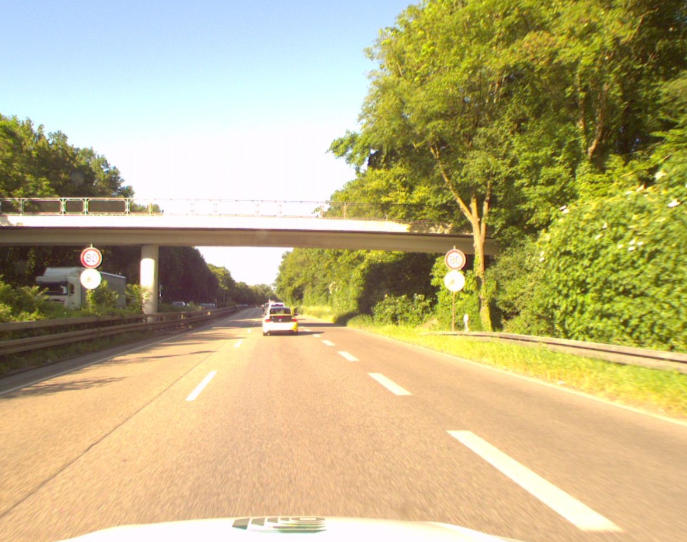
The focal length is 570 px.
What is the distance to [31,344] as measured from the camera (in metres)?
13.7

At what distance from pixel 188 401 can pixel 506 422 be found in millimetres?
4786

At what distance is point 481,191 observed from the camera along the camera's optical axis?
25734 millimetres

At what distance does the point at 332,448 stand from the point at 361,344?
16070 millimetres

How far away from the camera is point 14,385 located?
1047 centimetres

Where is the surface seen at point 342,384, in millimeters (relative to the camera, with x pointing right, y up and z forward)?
(-93, -2221, 11118)

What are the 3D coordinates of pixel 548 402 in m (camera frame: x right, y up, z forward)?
(3.15, -2.06, 9.32)

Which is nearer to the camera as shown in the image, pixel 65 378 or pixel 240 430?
pixel 240 430

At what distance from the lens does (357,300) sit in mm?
45727

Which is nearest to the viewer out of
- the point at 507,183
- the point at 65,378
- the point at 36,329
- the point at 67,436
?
the point at 67,436

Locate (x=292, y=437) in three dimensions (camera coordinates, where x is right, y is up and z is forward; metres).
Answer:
(-0.63, -1.93, 6.51)

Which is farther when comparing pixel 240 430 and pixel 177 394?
pixel 177 394

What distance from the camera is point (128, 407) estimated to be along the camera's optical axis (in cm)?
831

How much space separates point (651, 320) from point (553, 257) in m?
3.63

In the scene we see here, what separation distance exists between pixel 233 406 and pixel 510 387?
5.37m

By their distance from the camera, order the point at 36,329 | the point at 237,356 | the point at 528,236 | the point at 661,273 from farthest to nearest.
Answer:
1. the point at 528,236
2. the point at 237,356
3. the point at 36,329
4. the point at 661,273

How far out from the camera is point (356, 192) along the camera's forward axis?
172 feet

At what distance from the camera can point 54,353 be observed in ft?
49.3

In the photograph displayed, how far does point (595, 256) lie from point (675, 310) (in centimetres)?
264

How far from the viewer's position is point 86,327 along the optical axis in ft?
62.3

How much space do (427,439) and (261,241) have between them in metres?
27.0

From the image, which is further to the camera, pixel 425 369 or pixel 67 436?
pixel 425 369

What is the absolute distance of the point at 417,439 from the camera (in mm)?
6546
